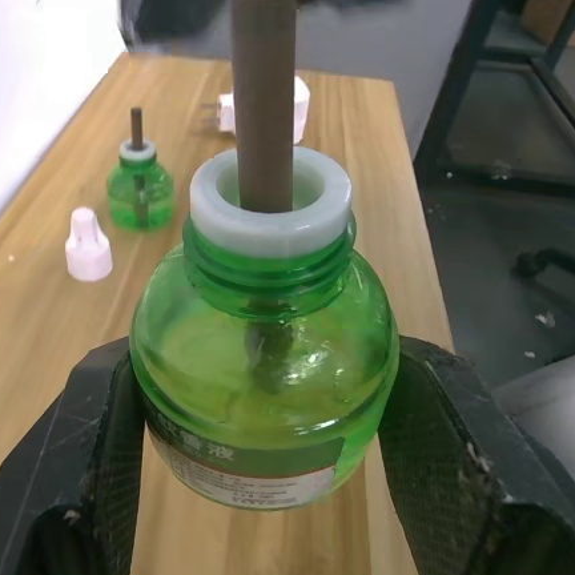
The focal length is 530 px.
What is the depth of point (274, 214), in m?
0.065
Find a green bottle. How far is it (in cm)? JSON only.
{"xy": [261, 374], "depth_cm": 7.1}
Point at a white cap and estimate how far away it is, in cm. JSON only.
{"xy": [88, 245], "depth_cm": 30.5}
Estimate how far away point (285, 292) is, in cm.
6.8
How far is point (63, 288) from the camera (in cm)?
31.4
